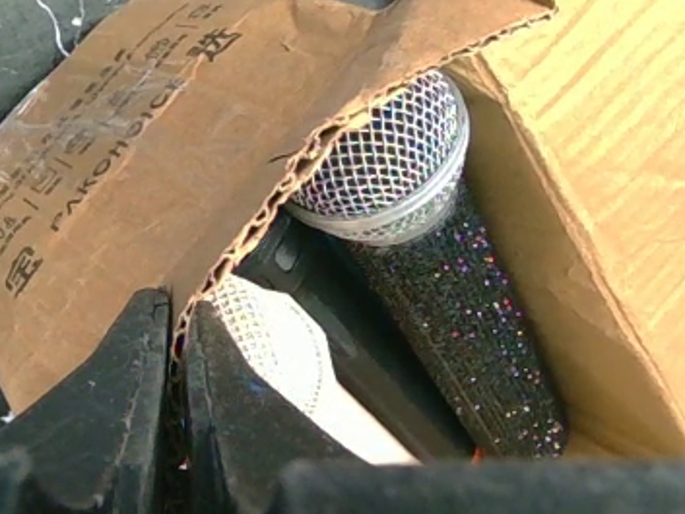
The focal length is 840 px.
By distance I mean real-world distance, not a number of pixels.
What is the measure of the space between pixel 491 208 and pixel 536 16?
113 millimetres

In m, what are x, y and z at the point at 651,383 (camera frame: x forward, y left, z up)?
(0.297, -0.098, -0.040)

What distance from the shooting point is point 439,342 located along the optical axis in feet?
0.89

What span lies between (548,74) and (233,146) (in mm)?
100

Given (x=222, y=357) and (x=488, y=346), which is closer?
(x=222, y=357)

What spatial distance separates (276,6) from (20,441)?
0.451 feet

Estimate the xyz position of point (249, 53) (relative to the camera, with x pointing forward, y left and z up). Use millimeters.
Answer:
(184, 21, 45)

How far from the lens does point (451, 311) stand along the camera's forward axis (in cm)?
26.6

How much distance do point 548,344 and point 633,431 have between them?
51 mm

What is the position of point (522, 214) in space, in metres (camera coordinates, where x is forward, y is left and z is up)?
(0.254, -0.050, 0.013)

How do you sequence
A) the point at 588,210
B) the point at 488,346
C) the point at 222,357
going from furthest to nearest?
the point at 488,346 > the point at 588,210 > the point at 222,357

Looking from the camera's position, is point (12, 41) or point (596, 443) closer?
point (12, 41)

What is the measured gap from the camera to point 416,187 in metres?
0.20

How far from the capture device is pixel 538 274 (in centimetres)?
27.5

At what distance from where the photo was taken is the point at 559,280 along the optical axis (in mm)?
272

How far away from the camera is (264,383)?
0.330 feet

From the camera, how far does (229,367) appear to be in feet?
0.35

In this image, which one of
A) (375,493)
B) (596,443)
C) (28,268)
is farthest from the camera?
(596,443)

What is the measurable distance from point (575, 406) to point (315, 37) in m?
0.21

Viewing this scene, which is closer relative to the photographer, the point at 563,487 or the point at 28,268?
the point at 563,487

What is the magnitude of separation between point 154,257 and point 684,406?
0.22 m

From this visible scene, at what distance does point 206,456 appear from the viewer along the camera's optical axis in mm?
81

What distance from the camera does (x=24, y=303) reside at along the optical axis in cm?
16.7
